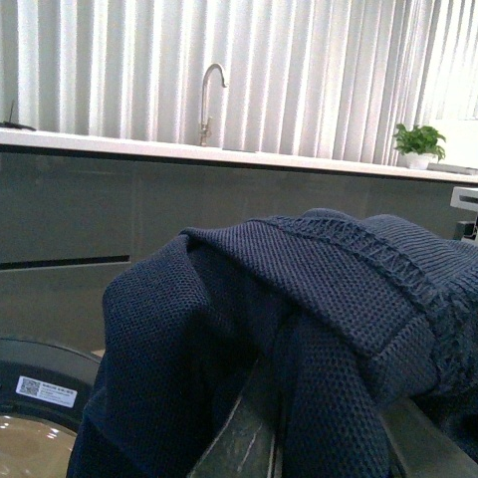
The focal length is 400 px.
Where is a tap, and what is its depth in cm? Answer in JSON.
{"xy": [204, 126], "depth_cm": 194.1}
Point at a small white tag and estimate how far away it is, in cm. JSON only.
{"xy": [30, 387], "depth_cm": 48.4}
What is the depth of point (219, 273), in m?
0.090
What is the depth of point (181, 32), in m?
1.779
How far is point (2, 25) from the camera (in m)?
1.434
